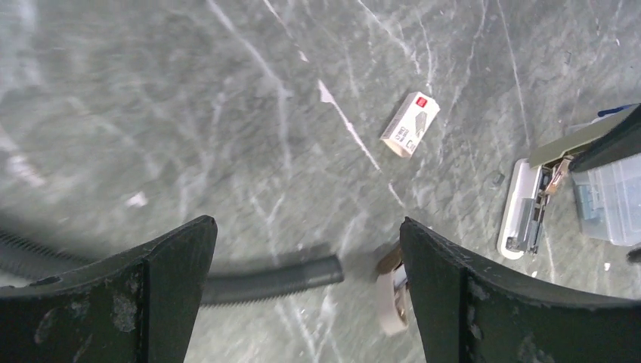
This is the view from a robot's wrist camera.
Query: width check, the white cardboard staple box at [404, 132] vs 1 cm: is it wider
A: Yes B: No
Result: A
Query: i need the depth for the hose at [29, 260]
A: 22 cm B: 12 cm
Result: A
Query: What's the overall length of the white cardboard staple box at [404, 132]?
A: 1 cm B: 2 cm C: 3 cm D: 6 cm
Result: D
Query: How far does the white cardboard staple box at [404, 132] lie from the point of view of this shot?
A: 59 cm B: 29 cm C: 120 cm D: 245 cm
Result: B
